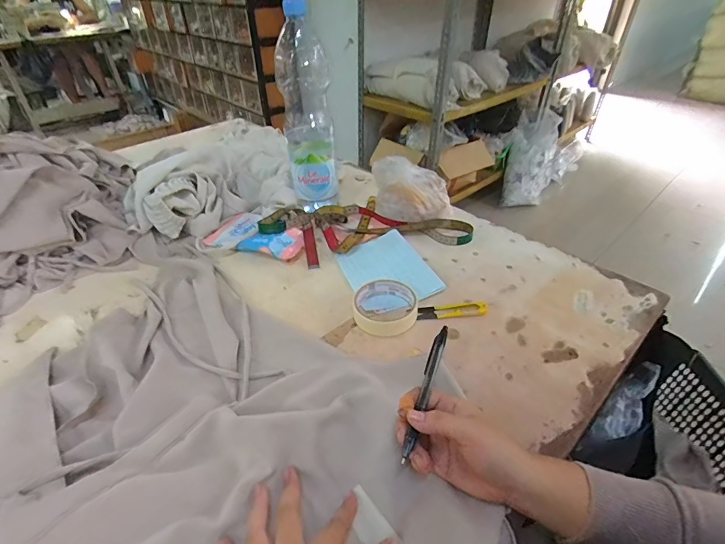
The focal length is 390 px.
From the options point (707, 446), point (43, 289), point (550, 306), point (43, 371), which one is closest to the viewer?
point (43, 371)

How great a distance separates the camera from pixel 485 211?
6.786 feet

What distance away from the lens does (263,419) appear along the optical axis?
0.352m

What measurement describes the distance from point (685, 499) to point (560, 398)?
0.412ft

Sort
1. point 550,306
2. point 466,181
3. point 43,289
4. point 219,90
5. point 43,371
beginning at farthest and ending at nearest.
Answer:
point 219,90
point 466,181
point 43,289
point 550,306
point 43,371

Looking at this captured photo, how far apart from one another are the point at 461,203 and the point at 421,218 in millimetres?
1411

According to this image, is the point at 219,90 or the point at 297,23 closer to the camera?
the point at 297,23

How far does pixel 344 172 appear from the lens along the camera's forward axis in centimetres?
87.0

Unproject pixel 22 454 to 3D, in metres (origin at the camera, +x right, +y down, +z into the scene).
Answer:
(-0.313, 0.169, 0.358)

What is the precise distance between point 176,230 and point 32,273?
213 millimetres

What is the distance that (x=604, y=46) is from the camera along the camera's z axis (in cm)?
221.2

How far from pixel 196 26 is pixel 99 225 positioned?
2265 millimetres

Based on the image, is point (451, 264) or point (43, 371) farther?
point (451, 264)

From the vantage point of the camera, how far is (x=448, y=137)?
1680 mm

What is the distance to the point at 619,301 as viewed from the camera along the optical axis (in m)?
0.530

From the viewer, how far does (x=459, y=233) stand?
655 millimetres

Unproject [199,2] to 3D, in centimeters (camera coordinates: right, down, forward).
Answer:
(-92.0, -151.6, 218.9)

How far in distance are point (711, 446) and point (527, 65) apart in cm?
171.1

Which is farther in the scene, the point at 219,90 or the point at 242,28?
the point at 219,90

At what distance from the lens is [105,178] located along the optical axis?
0.751 m

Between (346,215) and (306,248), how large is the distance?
0.342 ft

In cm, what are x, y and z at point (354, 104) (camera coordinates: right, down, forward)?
(-4.3, -90.1, 208.5)

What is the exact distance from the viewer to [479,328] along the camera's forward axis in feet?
1.646
